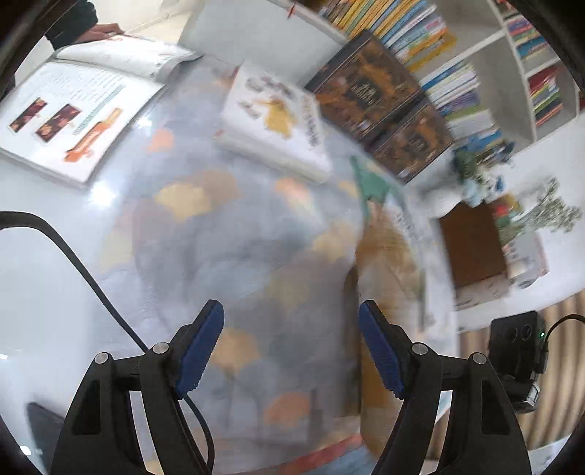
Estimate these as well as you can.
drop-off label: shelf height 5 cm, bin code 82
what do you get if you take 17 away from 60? 60 minus 17 is 43.
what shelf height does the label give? the label gives a shelf height of 5 cm.
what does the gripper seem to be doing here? it seems to be picking up or moving a flat tan item, maybe to tidy up.
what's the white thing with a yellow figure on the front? a book
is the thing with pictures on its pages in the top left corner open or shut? it's lying open.
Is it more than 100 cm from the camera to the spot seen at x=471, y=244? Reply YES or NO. NO
